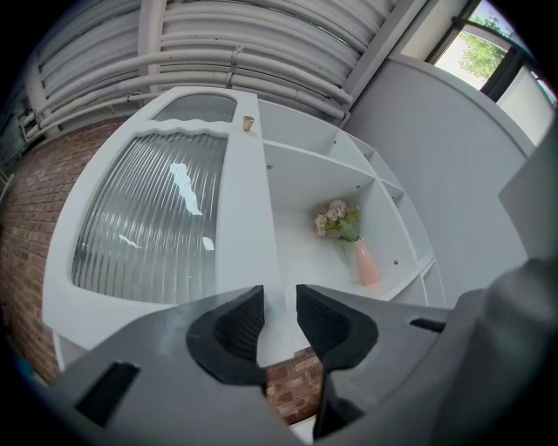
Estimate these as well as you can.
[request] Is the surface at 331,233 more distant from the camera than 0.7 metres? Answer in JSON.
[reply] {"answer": false}
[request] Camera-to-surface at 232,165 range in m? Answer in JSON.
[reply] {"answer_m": 0.156}
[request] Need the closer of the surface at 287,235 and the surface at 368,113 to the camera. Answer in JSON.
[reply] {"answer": "surface at 287,235"}
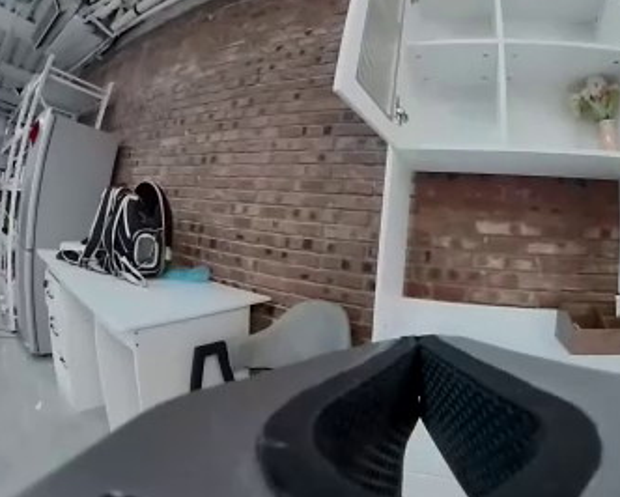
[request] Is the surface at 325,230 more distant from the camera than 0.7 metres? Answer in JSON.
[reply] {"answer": true}
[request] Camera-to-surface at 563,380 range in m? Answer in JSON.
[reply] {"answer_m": 0.053}
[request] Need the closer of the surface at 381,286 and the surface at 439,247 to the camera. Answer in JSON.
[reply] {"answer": "surface at 381,286"}
